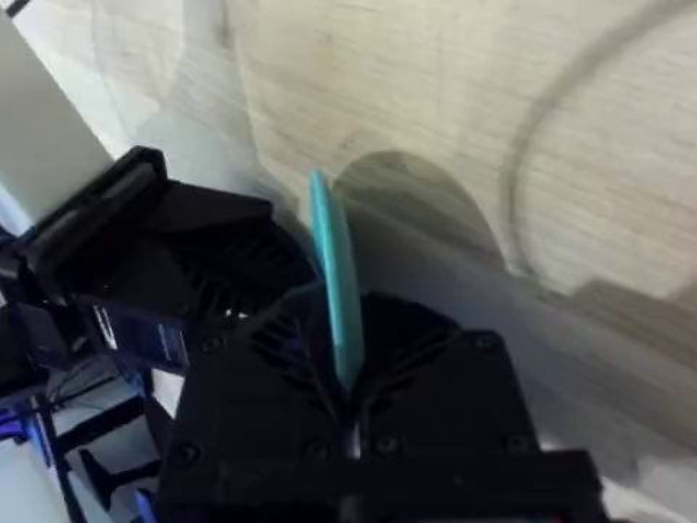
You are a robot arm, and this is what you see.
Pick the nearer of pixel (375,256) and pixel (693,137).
That would be pixel (693,137).
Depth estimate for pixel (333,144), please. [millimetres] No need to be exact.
About 227mm from the camera.
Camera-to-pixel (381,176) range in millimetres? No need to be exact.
I'd estimate 213mm.
